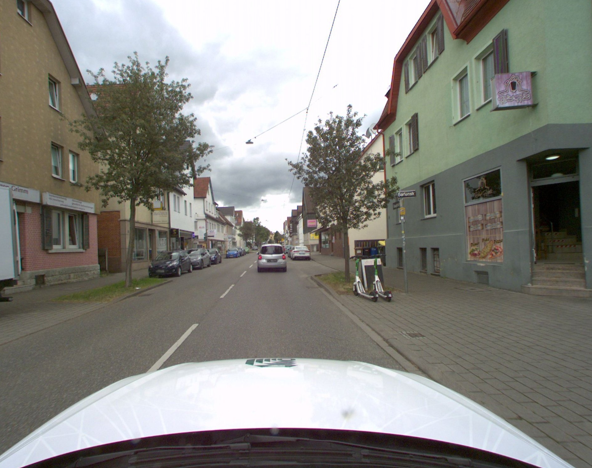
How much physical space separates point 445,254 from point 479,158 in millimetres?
3589

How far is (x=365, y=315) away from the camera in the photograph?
6521 millimetres

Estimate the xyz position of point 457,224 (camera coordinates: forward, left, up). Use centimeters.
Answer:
(1126, -554, 31)

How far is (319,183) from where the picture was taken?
37.9ft

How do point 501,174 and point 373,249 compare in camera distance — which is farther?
point 373,249

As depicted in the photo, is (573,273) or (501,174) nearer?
(573,273)

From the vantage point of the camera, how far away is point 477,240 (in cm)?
1041

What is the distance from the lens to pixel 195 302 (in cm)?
828

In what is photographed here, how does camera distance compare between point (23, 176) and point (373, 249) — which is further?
point (373, 249)

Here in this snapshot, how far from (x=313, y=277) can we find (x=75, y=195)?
1190 centimetres

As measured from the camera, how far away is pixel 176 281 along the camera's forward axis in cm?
1432

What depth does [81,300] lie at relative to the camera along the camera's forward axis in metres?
8.79

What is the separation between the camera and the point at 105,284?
13.0 m

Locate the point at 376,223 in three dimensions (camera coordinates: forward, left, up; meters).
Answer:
(28.15, -6.97, 0.86)

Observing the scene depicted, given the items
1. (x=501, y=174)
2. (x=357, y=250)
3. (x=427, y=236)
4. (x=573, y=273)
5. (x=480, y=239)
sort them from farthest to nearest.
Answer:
(x=357, y=250)
(x=427, y=236)
(x=480, y=239)
(x=501, y=174)
(x=573, y=273)

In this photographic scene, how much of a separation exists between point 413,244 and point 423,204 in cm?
184

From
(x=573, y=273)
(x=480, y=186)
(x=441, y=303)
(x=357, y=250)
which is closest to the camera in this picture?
(x=441, y=303)

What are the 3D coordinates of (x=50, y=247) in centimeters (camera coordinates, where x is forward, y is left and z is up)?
(1184, 1032, -57)

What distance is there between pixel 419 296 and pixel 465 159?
521 centimetres

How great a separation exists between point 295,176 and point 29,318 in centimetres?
941

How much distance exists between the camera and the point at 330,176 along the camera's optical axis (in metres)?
11.5

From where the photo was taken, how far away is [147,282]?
12.7 metres

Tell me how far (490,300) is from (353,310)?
3372 millimetres
